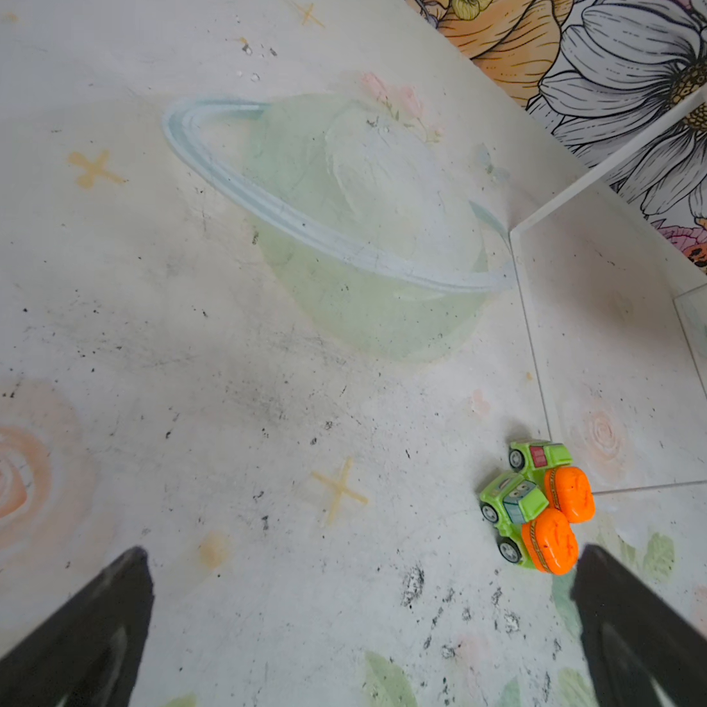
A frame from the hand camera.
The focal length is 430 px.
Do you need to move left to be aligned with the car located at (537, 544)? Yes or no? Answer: No.
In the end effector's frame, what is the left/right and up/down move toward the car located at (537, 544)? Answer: Right: 9.3 cm, down: 11.1 cm.
